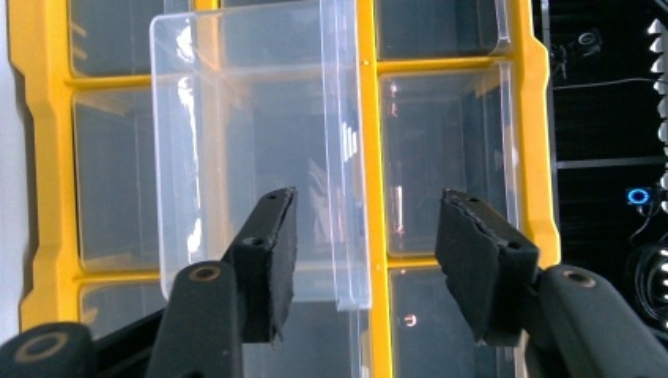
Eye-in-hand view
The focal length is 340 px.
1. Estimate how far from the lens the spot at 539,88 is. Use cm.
About 20.2 cm.
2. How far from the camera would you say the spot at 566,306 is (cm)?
About 6.2 cm.
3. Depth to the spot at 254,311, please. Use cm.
About 8.0 cm.
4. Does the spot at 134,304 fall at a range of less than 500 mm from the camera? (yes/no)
Yes.
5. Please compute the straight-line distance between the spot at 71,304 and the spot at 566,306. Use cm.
About 25.1 cm.
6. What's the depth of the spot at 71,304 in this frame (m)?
About 0.205 m.
